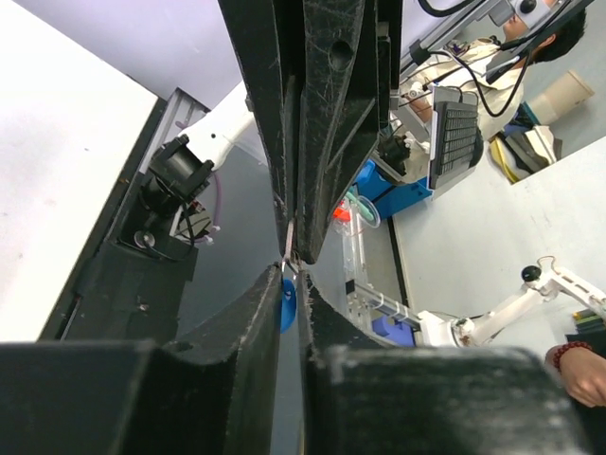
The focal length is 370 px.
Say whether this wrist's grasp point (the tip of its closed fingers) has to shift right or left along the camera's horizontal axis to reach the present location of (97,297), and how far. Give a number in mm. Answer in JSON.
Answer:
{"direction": "left", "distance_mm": 256}

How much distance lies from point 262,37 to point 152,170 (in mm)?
420

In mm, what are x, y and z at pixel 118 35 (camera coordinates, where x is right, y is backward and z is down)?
(-339, -685, -364)

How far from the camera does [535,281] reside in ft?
2.62

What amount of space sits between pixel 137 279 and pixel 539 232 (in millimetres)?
2271

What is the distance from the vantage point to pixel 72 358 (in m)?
0.03

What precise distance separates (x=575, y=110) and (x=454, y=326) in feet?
8.01

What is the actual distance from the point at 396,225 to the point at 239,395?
9.855 feet

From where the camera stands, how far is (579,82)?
242.3cm

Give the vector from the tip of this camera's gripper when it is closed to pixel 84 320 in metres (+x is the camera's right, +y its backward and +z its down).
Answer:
(-0.259, -0.301, 0.091)

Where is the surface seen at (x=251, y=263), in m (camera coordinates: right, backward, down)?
(-0.092, -0.693, 0.060)

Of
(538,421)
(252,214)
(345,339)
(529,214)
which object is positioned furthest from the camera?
(529,214)

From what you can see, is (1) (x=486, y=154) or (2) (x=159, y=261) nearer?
(2) (x=159, y=261)

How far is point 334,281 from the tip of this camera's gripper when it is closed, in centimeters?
70.5

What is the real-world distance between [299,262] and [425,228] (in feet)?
8.97

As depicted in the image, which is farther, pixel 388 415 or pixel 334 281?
pixel 334 281

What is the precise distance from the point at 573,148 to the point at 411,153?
5.444 feet

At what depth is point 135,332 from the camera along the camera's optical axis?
1.595 feet

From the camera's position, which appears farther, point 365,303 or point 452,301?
point 452,301

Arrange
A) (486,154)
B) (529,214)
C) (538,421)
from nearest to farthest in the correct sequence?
(538,421) < (529,214) < (486,154)

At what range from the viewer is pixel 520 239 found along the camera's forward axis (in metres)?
2.19

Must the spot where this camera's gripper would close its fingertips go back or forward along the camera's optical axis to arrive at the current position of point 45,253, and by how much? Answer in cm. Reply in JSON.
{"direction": "forward", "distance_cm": 30.9}

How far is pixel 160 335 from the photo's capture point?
50.6 centimetres

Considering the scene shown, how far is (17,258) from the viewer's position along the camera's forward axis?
1.426 ft

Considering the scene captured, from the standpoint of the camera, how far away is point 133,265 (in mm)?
526

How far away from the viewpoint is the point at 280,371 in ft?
2.04

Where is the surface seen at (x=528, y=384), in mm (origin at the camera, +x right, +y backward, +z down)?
(20, -32, 13)
